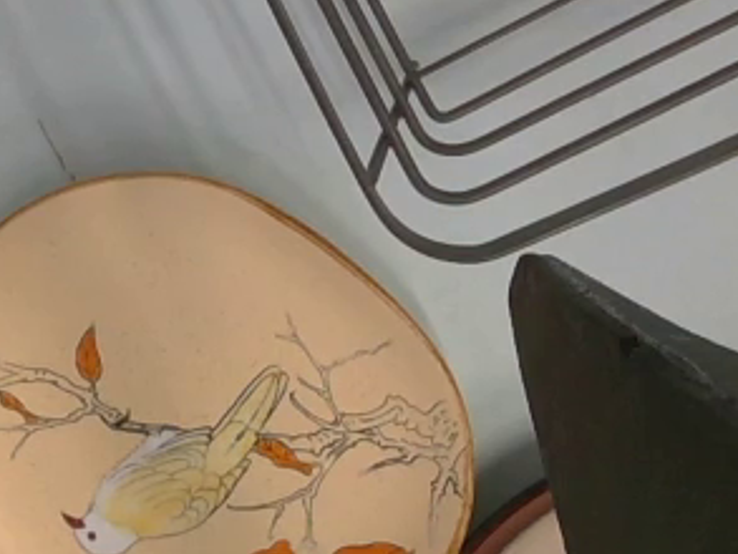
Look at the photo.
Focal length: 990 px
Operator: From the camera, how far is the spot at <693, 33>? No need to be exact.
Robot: It's 323 millimetres away.
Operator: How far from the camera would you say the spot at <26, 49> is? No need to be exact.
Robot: About 328 millimetres.
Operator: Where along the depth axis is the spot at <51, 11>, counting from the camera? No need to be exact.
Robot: Close to 324 millimetres.
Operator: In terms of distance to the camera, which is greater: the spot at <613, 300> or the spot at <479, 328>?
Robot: The spot at <479, 328> is deeper.
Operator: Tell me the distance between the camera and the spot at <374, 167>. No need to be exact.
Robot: About 339 millimetres.
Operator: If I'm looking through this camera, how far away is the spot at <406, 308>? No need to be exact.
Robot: I'd say 353 millimetres.
